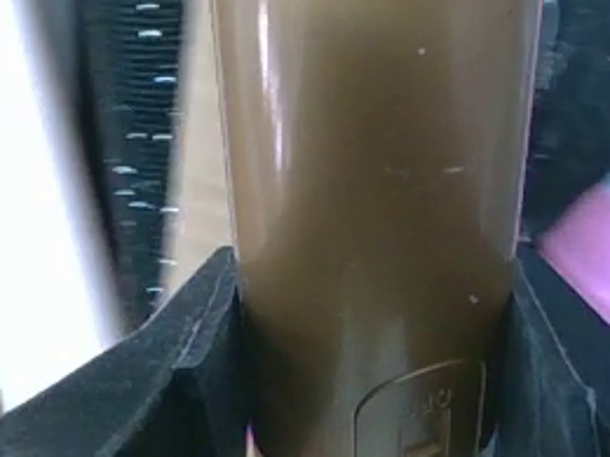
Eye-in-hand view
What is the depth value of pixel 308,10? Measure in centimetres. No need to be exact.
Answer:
10 cm
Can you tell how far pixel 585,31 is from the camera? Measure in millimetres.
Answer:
317 mm
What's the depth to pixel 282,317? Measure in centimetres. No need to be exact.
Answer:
12 cm
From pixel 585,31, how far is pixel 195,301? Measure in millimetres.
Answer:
234 mm
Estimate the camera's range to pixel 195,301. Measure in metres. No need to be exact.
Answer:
0.12 m
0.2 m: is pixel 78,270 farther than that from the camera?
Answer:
yes
